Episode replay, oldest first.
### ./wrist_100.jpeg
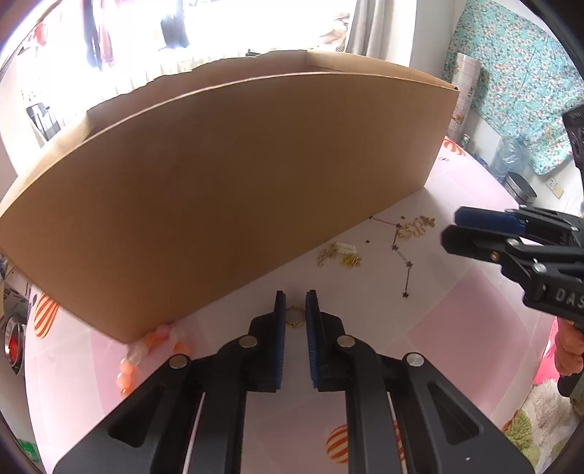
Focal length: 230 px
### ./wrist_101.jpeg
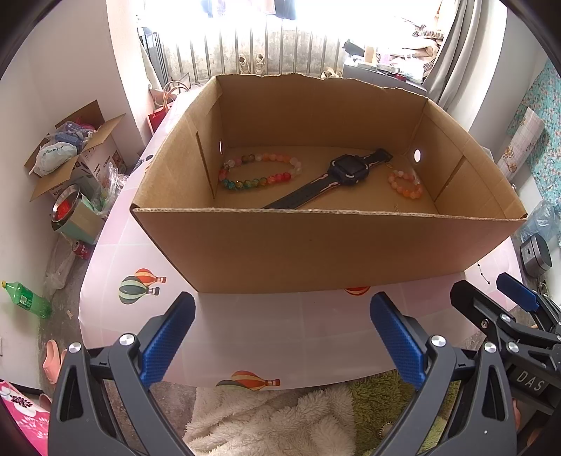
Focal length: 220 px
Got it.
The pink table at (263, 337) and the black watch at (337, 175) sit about 19 centimetres from each other.
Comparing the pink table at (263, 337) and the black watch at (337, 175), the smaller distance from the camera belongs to the pink table.
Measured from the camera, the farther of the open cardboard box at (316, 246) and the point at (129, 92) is the point at (129, 92).
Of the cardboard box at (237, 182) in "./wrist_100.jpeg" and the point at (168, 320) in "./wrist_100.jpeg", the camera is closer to the cardboard box at (237, 182) in "./wrist_100.jpeg".
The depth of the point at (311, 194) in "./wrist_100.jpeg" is 11 centimetres.
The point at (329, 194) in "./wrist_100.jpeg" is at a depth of 11 centimetres.
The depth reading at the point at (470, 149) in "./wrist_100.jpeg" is 115 centimetres.
